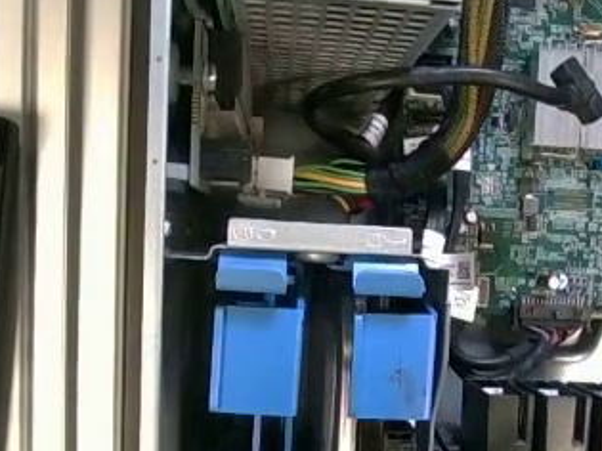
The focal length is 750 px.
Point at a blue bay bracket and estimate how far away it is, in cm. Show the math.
Pixel: (392, 323)
Endpoints: (392, 420), (395, 263)
Span in pixels = √((395 - 392)² + (420 - 263)²) = 157 px
Actual span ≈ 3.9 cm
Depth = focal length × actual span / span in pixels = 750 × 3.9 / 157 = 18.6 cm
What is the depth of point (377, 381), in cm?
18.6
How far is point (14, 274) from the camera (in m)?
0.323
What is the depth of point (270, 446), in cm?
22.3
